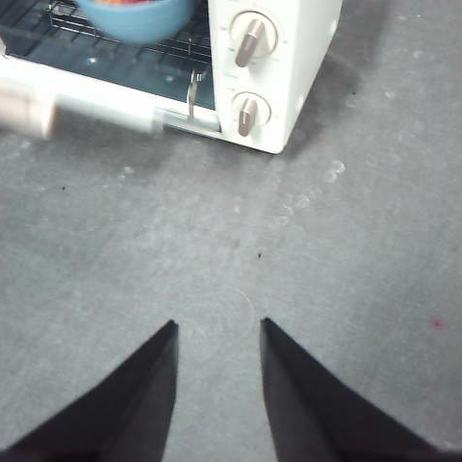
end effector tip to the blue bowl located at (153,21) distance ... 31.0 cm
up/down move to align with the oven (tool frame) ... up: 5.8 cm
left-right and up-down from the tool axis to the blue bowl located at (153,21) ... left: 5.2 cm and up: 10.2 cm
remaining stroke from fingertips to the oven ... 28.2 cm
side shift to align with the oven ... right: 1.2 cm
